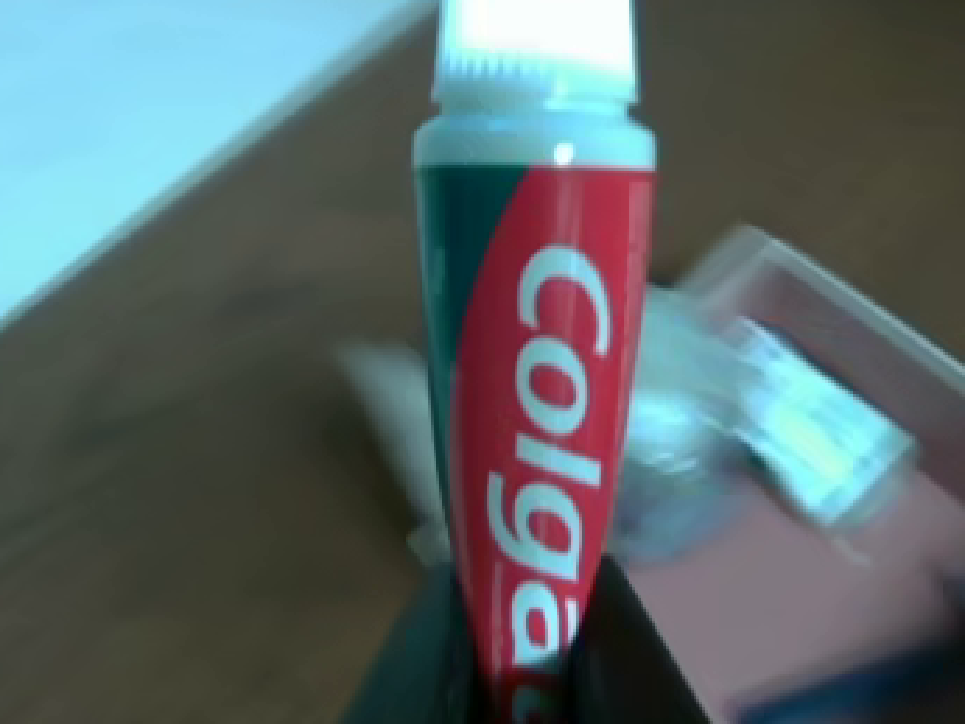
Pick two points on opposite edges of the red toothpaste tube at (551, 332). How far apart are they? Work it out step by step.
Actual span ≈ 1.7 cm
Edge pixels: (429, 332), (636, 332)
Span in pixels = 636 - 429 = 207 px
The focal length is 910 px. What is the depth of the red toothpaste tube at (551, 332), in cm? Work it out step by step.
Depth = focal length × actual span / span in pixels = 910 × 1.7 / 207 = 7.5 cm
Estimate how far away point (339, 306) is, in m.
0.509
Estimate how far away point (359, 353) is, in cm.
49.0
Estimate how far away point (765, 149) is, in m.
0.515
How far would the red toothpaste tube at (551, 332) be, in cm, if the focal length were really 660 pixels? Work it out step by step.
Depth = focal length × actual span / span in pixels = 660 × 1.7 / 207 = 5.4 cm
